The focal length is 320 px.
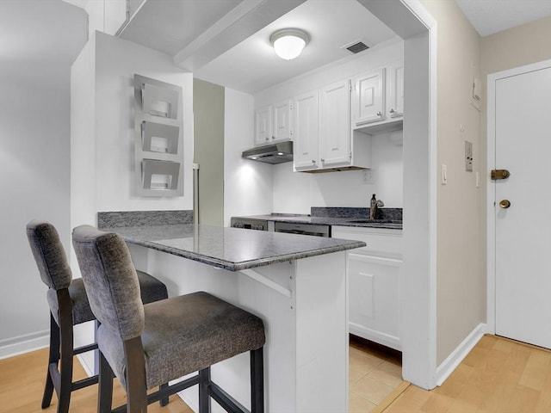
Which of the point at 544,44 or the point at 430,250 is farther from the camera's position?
the point at 544,44

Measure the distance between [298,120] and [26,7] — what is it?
2.30 meters

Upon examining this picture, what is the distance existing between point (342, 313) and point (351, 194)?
2112mm

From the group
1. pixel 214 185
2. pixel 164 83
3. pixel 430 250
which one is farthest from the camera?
pixel 214 185

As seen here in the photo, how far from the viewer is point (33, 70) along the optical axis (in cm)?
223

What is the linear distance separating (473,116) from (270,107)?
2010 millimetres

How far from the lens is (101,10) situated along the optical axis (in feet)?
7.07

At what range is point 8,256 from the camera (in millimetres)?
2166

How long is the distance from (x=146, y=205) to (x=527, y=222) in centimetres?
268

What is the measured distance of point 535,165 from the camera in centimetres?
228

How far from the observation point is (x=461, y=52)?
7.04ft

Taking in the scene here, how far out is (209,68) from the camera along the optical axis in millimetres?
3066

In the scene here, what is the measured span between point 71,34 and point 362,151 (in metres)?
2.53

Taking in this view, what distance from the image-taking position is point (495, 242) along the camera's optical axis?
246 cm

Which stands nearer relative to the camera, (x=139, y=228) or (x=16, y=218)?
(x=139, y=228)

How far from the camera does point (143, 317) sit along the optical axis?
840 mm

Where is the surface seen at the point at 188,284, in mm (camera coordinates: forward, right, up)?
(1521, -416, -375)

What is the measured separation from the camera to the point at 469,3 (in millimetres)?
2078

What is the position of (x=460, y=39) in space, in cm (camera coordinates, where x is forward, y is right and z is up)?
(213, 124, 113)

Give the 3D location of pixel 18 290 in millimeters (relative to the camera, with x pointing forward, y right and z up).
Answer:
(2203, -1791, -585)

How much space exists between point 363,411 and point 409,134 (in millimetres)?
1485

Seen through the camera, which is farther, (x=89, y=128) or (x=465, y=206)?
(x=465, y=206)

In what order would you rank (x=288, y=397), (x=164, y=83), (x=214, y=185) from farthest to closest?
1. (x=214, y=185)
2. (x=164, y=83)
3. (x=288, y=397)
